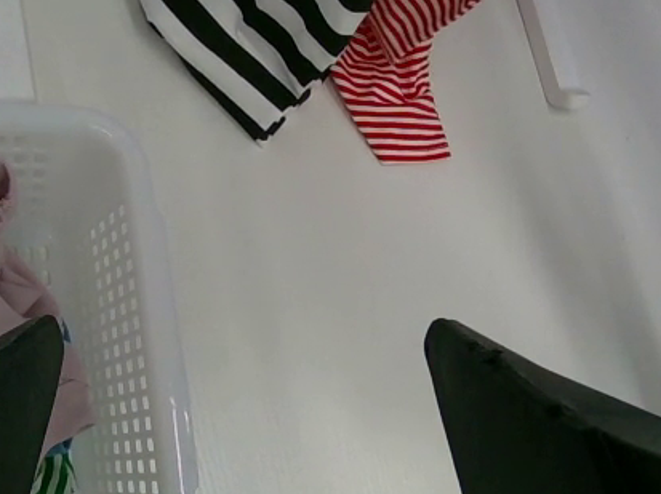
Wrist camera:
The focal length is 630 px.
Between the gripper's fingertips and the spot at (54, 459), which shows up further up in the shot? In the shot, the gripper's fingertips appear further up.
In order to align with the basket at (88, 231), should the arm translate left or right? Left, I think.
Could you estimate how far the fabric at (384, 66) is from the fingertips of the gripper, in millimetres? 438 mm in a straight line.
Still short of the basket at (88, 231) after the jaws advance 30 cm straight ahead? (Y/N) N
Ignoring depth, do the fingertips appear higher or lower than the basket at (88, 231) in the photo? The fingertips are lower in the photo.
